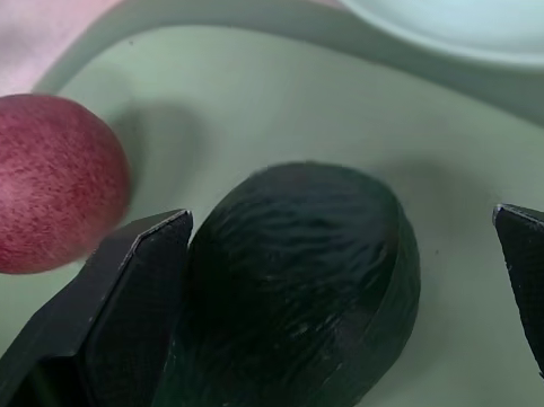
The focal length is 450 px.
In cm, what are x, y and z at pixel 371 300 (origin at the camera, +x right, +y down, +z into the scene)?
(1.9, 1.8, 8.2)

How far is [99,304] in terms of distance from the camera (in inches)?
2.51

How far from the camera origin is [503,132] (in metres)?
0.126

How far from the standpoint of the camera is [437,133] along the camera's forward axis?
5.25 inches

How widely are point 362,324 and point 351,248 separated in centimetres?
1.4

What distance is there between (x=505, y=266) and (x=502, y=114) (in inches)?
1.90

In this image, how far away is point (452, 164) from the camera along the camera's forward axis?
129 mm

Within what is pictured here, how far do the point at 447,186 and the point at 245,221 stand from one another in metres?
0.065

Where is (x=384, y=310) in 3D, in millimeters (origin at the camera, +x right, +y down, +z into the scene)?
(21, 20, 84)

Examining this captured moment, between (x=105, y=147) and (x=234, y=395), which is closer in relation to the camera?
(x=234, y=395)

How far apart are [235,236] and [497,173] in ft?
0.258

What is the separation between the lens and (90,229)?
0.143 m

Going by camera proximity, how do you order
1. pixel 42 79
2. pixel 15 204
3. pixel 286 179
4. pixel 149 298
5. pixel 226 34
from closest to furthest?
pixel 149 298 < pixel 286 179 < pixel 15 204 < pixel 226 34 < pixel 42 79

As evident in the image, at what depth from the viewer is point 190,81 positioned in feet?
0.581

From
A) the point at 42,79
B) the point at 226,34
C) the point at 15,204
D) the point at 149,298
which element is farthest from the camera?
the point at 42,79

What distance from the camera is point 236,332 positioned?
8.6 cm

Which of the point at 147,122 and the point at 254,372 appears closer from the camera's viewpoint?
the point at 254,372

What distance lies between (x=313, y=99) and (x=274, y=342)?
0.312ft

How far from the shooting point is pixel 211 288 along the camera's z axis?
92mm

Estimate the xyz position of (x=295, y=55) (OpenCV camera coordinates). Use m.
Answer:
(0.009, -0.054, 0.161)

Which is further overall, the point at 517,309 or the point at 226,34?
the point at 226,34

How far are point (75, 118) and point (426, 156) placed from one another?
4.27 inches

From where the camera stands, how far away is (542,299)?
0.080 m
